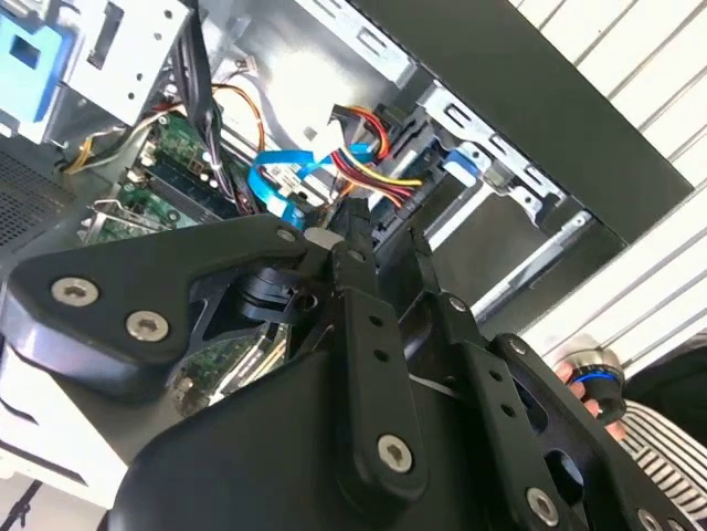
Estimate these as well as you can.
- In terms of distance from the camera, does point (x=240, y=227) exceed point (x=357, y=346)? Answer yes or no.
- yes
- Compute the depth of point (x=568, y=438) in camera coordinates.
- 9.6 centimeters
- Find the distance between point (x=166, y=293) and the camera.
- 7.5 centimeters
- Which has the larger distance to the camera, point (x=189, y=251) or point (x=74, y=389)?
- point (x=189, y=251)
